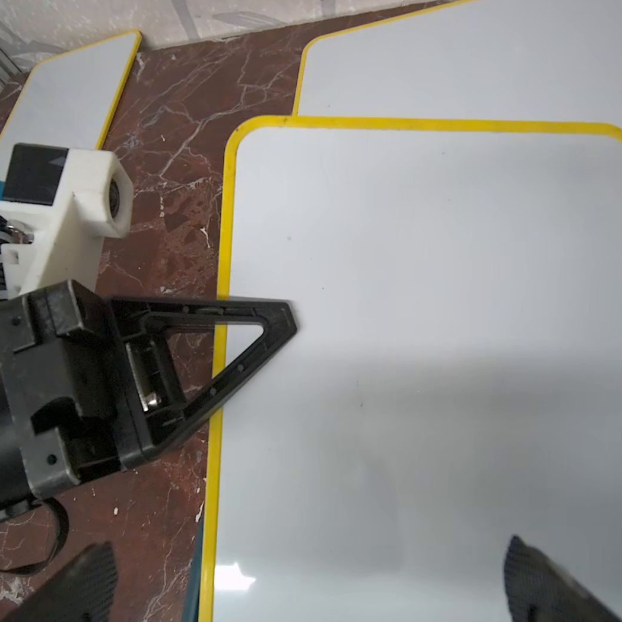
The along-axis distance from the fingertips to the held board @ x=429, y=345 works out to 10.7 cm.
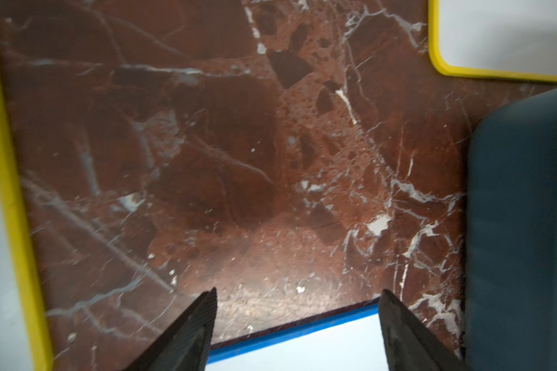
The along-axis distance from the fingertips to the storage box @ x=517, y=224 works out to 5.7 cm.
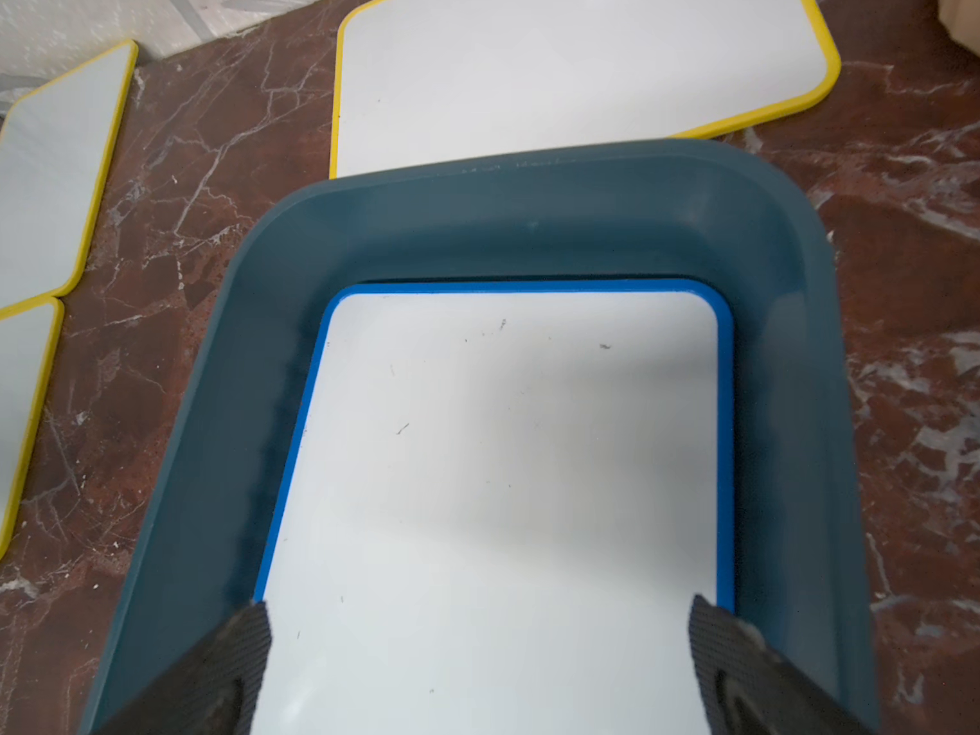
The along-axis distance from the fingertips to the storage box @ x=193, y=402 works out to 11.0 cm.
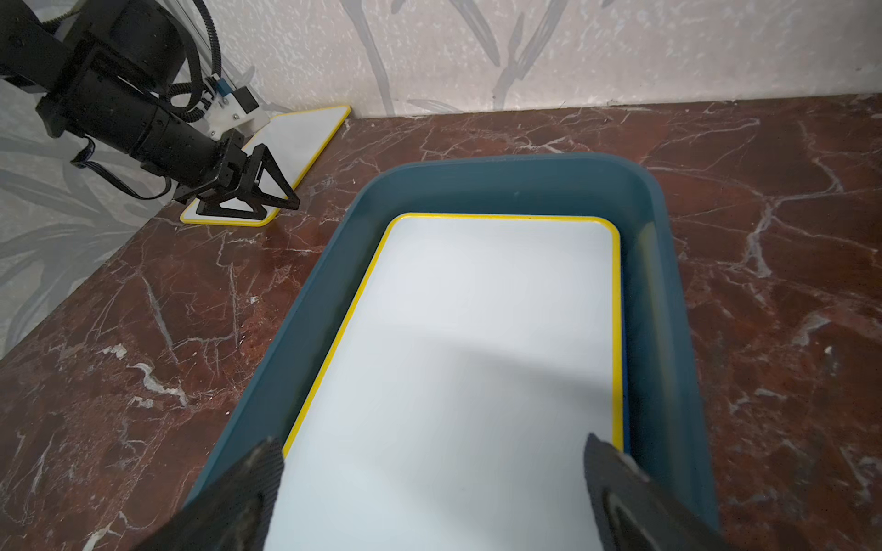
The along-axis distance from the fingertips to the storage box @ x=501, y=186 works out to 23.5 cm.
